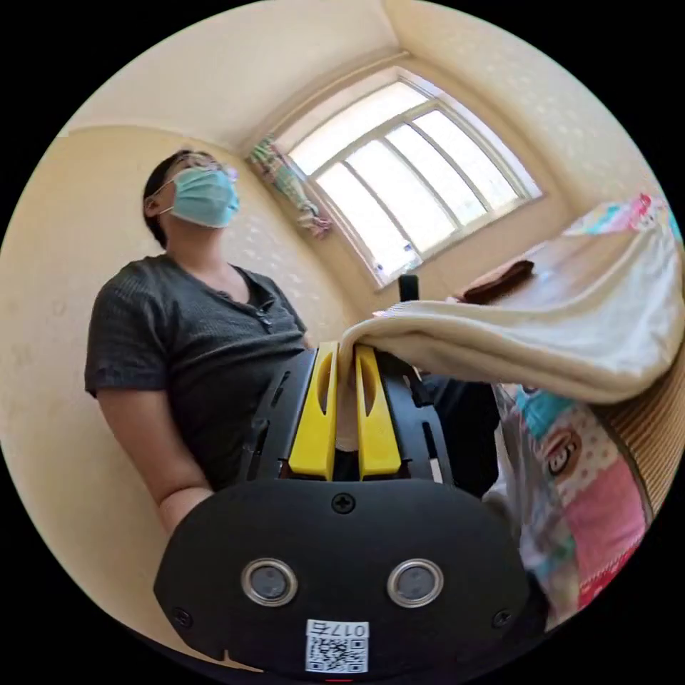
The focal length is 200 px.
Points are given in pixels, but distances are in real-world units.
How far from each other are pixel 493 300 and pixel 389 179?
233.6cm

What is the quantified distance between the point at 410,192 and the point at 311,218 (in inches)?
53.79

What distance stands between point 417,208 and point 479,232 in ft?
2.880

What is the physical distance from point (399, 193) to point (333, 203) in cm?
94.2

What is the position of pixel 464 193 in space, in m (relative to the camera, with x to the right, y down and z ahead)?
(1.563, -1.970, 1.752)

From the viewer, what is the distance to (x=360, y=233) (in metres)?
2.502

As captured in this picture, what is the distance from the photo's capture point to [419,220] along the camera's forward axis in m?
2.144

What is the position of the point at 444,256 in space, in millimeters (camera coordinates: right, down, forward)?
(1204, -1090, 1995)

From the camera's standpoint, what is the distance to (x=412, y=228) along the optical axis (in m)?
2.212

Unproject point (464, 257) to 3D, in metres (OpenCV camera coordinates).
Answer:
(1.409, -1.047, 1.869)

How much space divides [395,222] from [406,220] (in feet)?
0.472

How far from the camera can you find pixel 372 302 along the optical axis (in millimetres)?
2622

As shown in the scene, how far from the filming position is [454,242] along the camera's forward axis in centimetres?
186.6

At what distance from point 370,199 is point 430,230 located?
928mm

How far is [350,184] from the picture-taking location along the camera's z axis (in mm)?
2266

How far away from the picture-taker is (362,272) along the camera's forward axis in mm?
2518

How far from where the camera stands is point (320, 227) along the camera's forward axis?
2330 mm

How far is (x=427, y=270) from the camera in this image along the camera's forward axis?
215.0 cm
